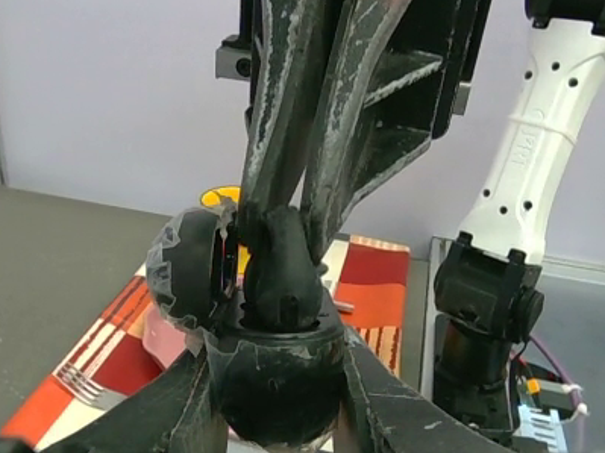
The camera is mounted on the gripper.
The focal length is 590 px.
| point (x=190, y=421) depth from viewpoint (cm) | 8.1 |
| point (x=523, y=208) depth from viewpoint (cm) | 49.7 |
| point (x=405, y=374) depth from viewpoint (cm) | 58.9 |
